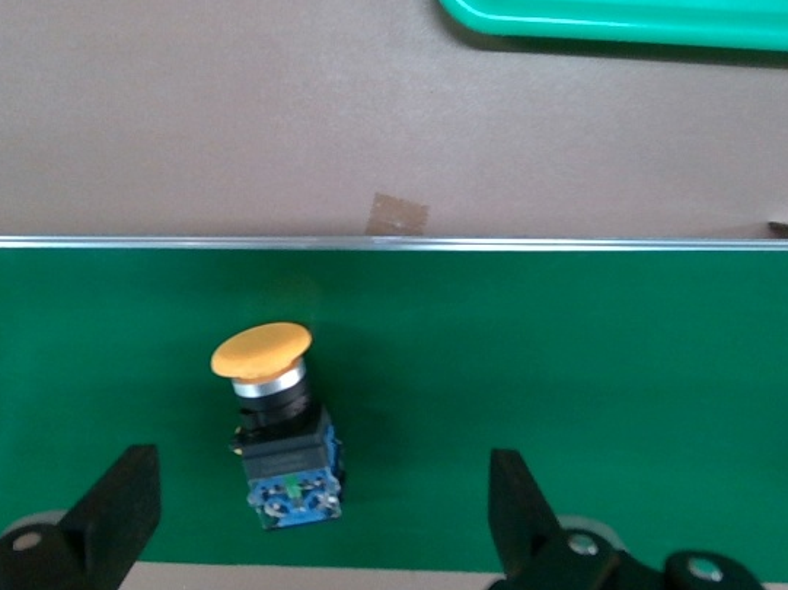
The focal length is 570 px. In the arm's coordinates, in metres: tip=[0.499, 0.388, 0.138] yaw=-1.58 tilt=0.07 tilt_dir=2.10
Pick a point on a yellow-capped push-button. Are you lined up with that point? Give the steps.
Yellow-capped push-button: pixel (278, 410)
Spot straight below the gripper: (349, 374)
Gap right in the picture ≈ -0.023 m
Gap up in the picture ≈ 0.000 m
Picture right, in the arm's axes = (cos(yaw), sin(yaw)) = (cos(-1.58), sin(-1.58)) = (-0.009, -1.000)
Picture up, in the arm's axes = (-sin(yaw), cos(yaw)) = (1.000, -0.009)
Move = gap right × picture right + gap up × picture up = -0.023 × (-0.009, -1.000) + 0.000 × (1.000, -0.009) = (0.000, 0.023) m
Target = tip + move = (0.499, 0.388) + (0.000, 0.023) = (0.499, 0.411) m
Length of the move = √(0.000² + 0.023²) = 0.023 m
Lined up (within 0.02 m)? 0.023 ≥ 0.02, so no
